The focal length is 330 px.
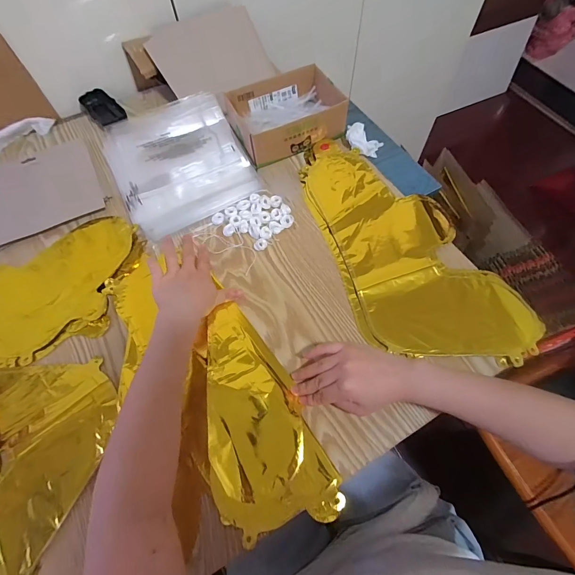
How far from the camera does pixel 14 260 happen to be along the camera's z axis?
0.519 m

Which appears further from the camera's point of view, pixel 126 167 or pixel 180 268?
pixel 126 167

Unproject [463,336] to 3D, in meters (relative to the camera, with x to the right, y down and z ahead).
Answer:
(0.232, 0.064, 0.437)

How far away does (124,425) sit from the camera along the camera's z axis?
30.3 centimetres

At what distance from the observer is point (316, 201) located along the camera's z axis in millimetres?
551

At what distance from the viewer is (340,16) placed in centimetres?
82.3

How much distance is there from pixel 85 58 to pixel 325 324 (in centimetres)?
66.2

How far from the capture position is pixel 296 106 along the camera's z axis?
0.626 meters

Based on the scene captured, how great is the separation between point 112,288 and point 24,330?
129 mm

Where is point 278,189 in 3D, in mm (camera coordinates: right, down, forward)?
(-16, -167, 565)

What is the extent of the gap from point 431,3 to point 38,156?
51.69 inches

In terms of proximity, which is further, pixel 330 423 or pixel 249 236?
pixel 249 236

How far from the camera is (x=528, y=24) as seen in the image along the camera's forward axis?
173.9 cm

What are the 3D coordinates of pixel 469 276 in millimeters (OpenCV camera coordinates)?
(269, -16, 487)

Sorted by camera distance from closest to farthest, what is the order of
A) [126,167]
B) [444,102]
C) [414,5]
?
[126,167], [414,5], [444,102]

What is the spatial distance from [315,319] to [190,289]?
0.172 metres

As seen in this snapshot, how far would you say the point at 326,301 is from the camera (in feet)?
1.552

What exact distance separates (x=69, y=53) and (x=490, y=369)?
33.96 inches

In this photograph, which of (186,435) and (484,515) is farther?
(484,515)

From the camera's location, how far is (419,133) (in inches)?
57.07

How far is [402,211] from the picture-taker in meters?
0.531

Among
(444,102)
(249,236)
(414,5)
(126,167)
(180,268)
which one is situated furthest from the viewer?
(444,102)

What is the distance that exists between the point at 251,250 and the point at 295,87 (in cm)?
34.4
